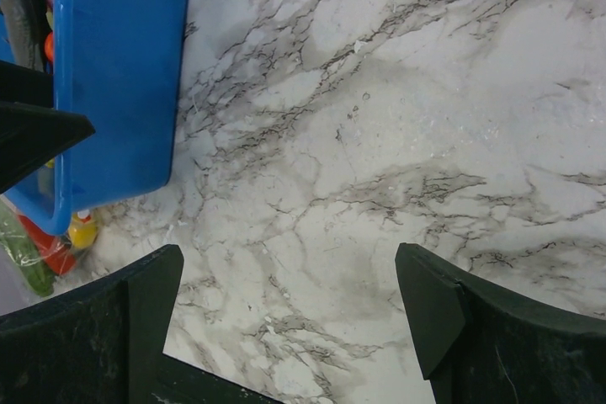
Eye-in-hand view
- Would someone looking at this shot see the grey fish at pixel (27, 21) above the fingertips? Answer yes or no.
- yes
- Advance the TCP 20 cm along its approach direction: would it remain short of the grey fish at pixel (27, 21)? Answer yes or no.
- yes
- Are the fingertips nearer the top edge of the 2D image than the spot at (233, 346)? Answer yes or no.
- yes
